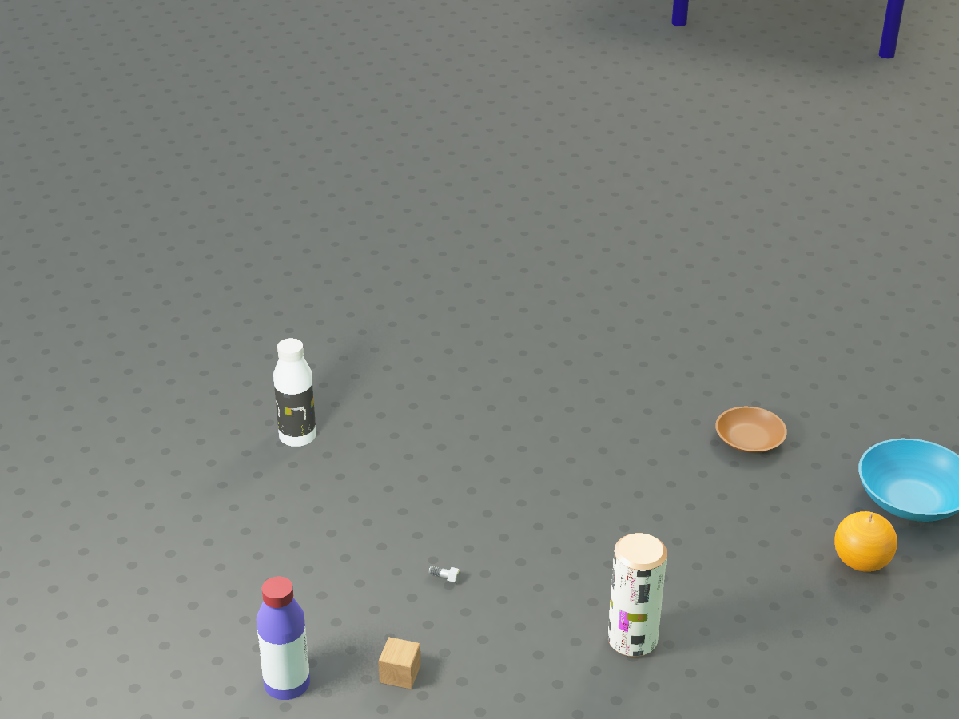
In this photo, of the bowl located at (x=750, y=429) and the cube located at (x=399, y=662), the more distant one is the bowl.
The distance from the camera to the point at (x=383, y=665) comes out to 1.59 m.
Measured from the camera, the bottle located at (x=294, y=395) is 1.86 m away.
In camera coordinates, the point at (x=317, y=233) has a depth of 2.30 m.
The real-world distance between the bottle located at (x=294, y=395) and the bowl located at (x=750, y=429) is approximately 0.56 m.
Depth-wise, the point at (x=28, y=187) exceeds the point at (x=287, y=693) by 0.82 m.
